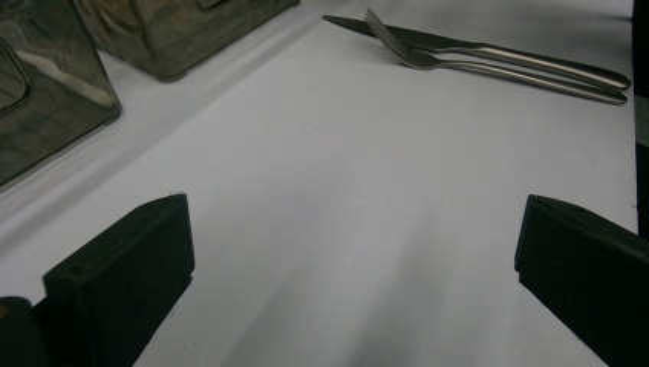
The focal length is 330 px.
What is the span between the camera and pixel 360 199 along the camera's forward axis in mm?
166

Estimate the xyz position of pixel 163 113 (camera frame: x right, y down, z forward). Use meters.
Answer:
(-0.093, -0.040, 0.190)

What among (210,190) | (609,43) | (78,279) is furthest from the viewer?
(609,43)

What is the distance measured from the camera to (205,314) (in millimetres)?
127

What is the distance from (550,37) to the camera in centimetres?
28.6

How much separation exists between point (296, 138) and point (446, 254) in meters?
0.098

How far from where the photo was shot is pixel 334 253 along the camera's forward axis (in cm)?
14.7

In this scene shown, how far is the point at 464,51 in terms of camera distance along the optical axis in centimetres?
25.2

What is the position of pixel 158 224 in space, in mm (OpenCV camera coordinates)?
(-36, 9, 72)

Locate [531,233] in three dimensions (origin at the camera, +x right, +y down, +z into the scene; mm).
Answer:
(48, 12, 77)

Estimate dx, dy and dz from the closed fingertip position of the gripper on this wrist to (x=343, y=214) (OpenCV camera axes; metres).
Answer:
(-0.001, 0.007, 0.046)

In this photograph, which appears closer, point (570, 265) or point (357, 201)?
point (570, 265)

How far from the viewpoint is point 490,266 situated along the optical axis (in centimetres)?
14.9

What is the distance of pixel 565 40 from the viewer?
28.6 centimetres

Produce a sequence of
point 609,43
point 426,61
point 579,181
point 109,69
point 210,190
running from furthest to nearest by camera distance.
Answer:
point 609,43
point 426,61
point 109,69
point 579,181
point 210,190

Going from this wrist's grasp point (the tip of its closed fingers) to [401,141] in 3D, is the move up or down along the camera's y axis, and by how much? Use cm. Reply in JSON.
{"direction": "up", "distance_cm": 3.2}

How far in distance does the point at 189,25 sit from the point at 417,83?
149 millimetres

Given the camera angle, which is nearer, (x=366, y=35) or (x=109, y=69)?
(x=109, y=69)

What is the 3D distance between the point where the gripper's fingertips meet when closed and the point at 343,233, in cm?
4.3

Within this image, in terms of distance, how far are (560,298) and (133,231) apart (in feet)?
0.306

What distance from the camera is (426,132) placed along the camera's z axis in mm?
200

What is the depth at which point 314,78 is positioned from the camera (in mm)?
222

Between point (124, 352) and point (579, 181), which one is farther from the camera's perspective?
point (579, 181)

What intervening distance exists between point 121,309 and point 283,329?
73mm

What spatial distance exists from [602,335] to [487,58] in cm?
23.6

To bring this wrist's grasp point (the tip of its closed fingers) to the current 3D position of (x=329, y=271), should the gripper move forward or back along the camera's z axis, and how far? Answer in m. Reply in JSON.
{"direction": "forward", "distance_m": 0.028}

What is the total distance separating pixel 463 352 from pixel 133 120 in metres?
0.197
